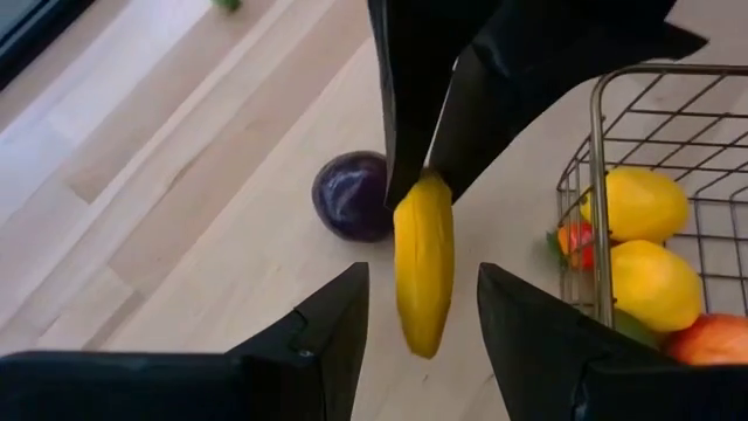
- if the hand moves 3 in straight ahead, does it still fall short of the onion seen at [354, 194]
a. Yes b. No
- a
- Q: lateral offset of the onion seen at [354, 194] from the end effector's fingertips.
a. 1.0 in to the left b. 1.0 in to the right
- a
